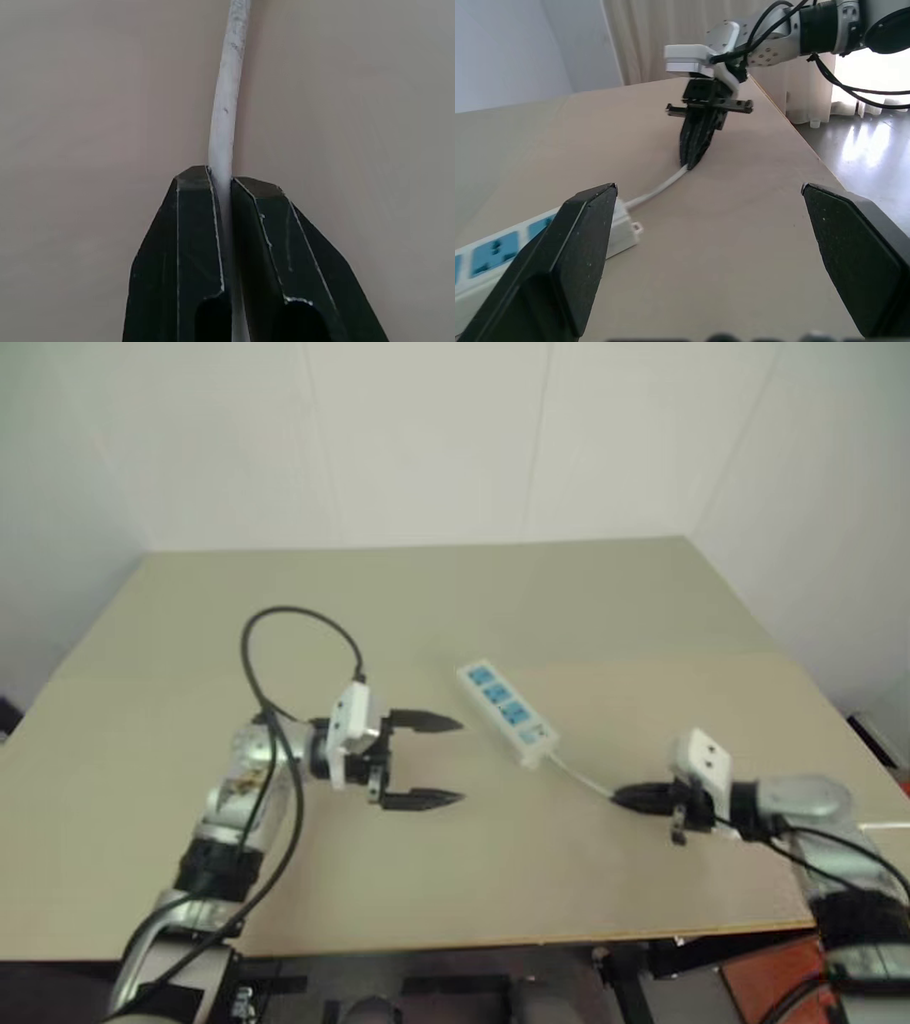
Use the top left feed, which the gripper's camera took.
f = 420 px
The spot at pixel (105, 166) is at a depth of 5.0in.
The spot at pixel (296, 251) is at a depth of 2.7in.
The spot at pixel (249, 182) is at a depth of 3.4in.
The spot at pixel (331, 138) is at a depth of 5.5in.
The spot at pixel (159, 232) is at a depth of 2.7in.
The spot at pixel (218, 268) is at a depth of 2.5in.
